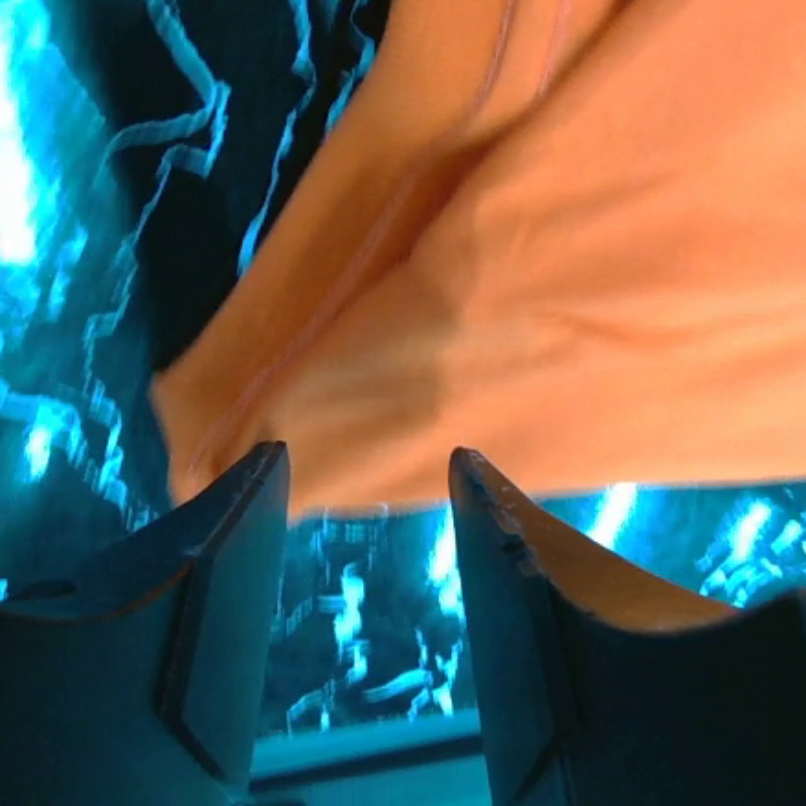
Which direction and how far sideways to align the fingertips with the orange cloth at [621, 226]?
For the orange cloth at [621, 226]: 4.7 centimetres to the right.
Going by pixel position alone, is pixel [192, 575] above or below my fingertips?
In the camera image, pixel [192, 575] is below the fingertips.
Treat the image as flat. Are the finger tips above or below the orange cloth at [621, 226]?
In the image, the finger tips are below the orange cloth at [621, 226].
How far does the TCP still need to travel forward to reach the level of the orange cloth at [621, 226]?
Looks like 2.4 centimetres.
